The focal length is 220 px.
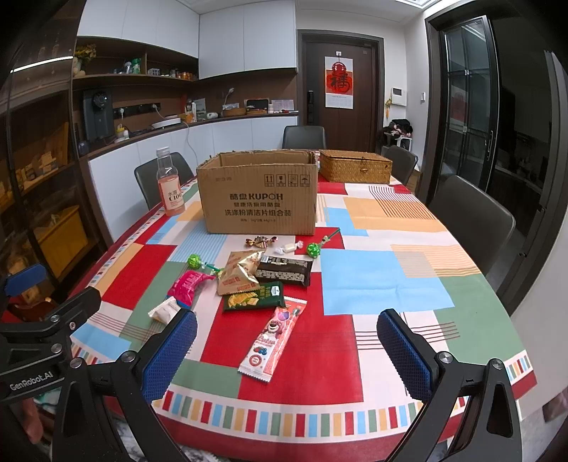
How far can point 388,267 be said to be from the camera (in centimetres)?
36.4

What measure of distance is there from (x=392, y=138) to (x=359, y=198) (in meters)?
1.93

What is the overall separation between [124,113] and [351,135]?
243.5 centimetres

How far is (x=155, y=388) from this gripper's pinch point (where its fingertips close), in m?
0.09

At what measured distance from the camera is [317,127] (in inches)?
70.03

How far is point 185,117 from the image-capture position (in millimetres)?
1642

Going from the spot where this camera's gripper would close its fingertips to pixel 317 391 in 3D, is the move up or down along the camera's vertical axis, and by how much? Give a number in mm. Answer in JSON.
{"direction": "down", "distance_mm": 120}

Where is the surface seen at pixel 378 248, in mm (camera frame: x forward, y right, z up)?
(413, 184, -6)

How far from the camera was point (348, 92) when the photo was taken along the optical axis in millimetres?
2061

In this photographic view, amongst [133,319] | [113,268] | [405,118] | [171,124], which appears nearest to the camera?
[133,319]

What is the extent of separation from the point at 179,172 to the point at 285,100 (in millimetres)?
1642

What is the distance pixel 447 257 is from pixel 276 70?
7.491 feet

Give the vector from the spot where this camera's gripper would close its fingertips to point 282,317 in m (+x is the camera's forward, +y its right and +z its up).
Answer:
(0.142, -0.007, -0.056)

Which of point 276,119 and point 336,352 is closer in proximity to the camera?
point 336,352

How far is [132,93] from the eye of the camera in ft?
3.77

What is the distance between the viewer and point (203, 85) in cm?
191.7

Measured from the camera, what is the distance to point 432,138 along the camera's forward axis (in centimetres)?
153.3

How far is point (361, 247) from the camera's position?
0.42 m

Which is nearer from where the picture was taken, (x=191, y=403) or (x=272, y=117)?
(x=191, y=403)

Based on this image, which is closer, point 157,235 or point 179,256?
point 179,256

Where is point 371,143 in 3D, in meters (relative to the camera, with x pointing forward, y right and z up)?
(2.351, 1.032, 1.254)

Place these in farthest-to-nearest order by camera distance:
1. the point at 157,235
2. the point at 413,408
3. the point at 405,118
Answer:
the point at 405,118
the point at 157,235
the point at 413,408

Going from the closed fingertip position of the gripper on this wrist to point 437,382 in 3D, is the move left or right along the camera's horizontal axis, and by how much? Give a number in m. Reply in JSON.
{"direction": "right", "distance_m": 0.051}

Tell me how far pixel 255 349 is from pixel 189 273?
162 millimetres

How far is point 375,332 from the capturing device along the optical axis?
0.26 meters

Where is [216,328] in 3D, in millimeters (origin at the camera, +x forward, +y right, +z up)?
(269, -96, -111)

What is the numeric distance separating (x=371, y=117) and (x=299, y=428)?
9.371 feet
